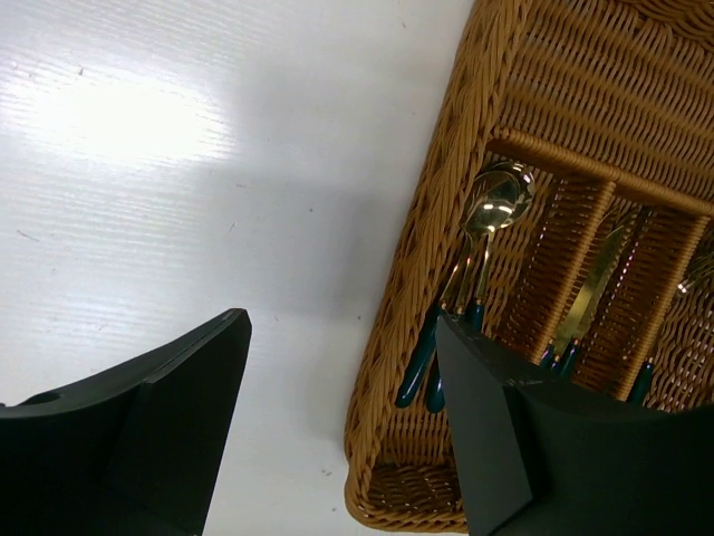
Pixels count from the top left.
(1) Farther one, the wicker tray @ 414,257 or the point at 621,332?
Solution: It's the point at 621,332.
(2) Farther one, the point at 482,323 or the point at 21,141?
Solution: It's the point at 482,323.
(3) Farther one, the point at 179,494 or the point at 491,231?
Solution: It's the point at 491,231.
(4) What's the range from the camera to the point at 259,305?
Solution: Estimated at 29.6 centimeters.
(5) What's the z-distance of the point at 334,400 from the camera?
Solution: About 33.2 centimeters.
